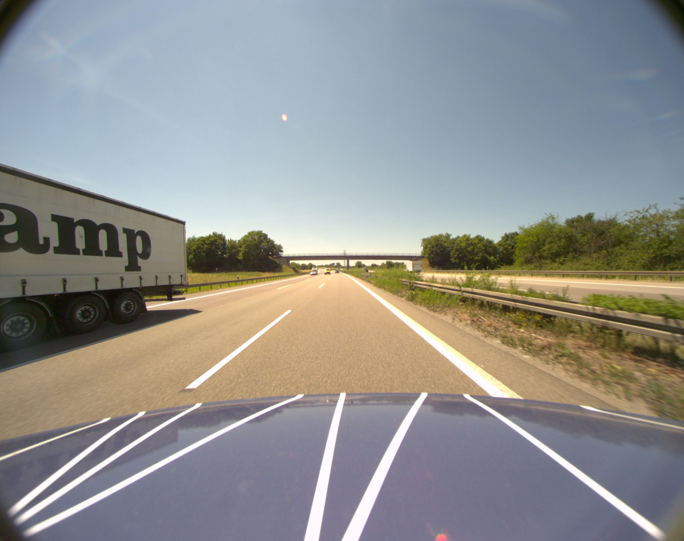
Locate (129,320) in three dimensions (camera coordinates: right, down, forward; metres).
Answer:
(-7.15, 1.58, 8.04)

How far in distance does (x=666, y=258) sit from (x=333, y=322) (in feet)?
122

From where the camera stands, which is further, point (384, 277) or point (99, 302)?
point (384, 277)

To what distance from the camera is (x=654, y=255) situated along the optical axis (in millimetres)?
24433

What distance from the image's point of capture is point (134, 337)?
662cm

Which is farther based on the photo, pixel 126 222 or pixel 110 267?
pixel 126 222

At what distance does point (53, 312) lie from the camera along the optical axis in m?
6.04

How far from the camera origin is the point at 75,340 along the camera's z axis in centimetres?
649

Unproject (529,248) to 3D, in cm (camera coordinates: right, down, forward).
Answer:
(3483, -454, 4489)

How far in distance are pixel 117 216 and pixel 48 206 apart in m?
1.78

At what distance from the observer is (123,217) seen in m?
7.92

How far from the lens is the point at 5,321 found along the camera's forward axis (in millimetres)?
5121

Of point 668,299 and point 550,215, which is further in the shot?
point 550,215

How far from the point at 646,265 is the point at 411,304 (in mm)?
33133

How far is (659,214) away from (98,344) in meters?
45.2

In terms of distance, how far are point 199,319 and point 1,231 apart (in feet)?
16.6

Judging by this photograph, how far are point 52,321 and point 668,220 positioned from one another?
47.5 meters

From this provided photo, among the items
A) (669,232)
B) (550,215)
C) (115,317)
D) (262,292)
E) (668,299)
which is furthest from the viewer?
(550,215)

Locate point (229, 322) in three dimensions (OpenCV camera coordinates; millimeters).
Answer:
(-3876, 1682, 8159)

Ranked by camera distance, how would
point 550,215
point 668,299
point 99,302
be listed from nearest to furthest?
1. point 99,302
2. point 668,299
3. point 550,215

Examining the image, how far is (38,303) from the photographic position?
5821mm

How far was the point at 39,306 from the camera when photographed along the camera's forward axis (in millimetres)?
5941

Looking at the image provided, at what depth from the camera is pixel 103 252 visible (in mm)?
7191
